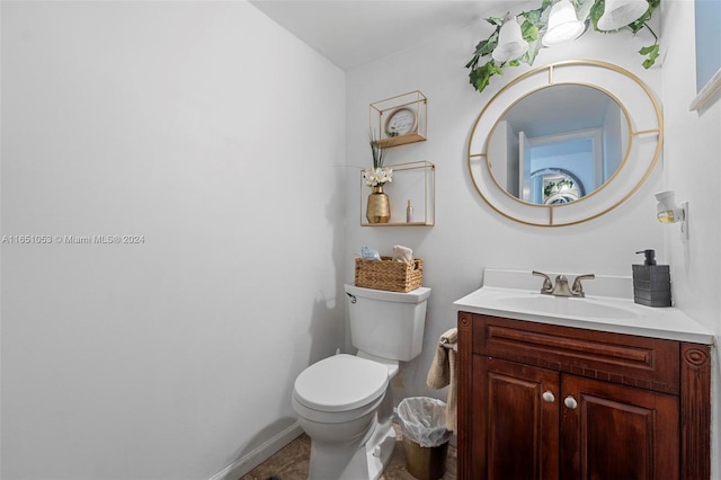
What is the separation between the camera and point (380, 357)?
167 centimetres

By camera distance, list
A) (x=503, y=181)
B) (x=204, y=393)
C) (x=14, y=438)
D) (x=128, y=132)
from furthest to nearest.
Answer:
(x=503, y=181), (x=204, y=393), (x=128, y=132), (x=14, y=438)

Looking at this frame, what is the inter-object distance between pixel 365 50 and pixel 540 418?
2079 millimetres

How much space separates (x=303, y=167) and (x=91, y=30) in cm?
101

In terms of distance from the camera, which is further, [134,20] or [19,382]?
[134,20]

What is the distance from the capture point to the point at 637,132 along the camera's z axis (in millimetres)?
1297

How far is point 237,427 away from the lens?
145 centimetres

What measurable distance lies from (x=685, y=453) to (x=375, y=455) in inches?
45.5

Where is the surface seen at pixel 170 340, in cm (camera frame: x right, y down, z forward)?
(-76, 40, 123)

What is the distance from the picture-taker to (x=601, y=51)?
1.37 metres

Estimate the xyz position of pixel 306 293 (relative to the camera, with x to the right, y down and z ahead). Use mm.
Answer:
(-323, 323, 1852)

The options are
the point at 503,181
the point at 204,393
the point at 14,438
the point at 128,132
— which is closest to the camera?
the point at 14,438

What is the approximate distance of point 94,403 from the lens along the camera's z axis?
3.38ft

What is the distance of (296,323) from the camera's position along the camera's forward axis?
1.78 metres

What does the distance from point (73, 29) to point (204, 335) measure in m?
1.17

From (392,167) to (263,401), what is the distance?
1.50 metres

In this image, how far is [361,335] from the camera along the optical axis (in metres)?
1.73

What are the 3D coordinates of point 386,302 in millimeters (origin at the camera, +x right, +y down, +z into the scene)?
(141, 333, 1637)

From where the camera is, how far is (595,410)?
3.11ft

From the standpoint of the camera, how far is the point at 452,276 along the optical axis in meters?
1.71

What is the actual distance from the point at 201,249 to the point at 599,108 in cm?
188

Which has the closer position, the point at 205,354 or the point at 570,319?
the point at 570,319
